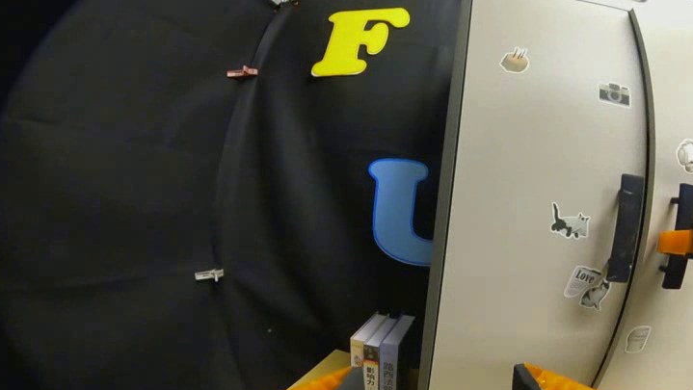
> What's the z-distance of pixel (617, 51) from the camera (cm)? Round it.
26 centimetres
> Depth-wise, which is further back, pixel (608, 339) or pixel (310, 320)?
pixel (310, 320)
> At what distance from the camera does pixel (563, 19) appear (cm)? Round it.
30 centimetres
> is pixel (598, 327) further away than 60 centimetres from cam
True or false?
false
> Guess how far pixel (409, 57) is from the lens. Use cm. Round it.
81 centimetres
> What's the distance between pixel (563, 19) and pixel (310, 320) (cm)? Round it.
103 centimetres
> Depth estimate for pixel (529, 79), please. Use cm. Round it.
33 centimetres
